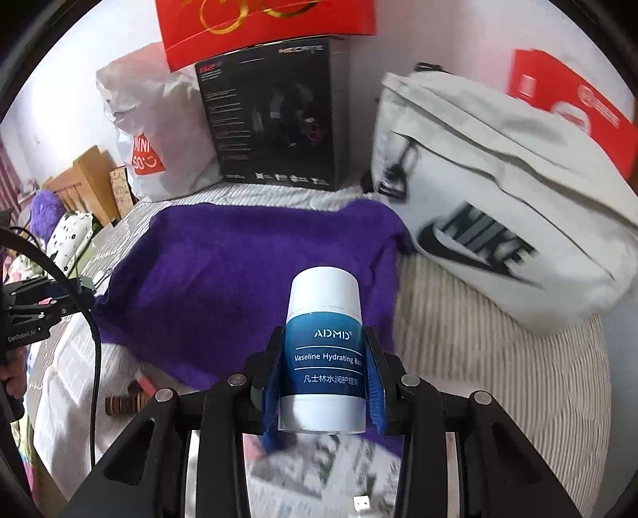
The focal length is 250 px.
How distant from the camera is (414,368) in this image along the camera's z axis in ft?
0.632

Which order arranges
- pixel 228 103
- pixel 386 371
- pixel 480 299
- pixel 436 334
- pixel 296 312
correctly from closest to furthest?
1. pixel 386 371
2. pixel 296 312
3. pixel 436 334
4. pixel 480 299
5. pixel 228 103

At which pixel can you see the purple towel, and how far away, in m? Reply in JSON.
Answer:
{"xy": [239, 279], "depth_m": 0.261}

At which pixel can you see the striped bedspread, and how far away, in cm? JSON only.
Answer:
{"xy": [499, 367], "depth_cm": 18.2}

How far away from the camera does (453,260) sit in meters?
0.228

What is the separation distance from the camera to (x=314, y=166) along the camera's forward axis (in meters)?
0.339

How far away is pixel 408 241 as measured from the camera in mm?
255

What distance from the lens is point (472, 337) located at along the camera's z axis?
0.206 metres

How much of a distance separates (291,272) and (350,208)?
101 millimetres

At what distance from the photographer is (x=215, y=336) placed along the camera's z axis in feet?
0.716

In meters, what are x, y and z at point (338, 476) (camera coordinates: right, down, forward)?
(0.011, 0.158, 0.140)

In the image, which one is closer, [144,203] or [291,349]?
[291,349]

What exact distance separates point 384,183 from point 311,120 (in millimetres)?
140

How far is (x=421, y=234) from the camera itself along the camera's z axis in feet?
0.798

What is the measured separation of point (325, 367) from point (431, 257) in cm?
21.1

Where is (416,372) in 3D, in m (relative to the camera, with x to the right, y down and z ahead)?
(0.080, 0.088, 0.190)

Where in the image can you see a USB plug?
[361, 503]

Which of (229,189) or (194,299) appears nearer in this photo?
(194,299)

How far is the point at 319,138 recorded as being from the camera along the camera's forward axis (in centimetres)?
30.0

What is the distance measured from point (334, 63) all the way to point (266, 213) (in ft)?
0.698
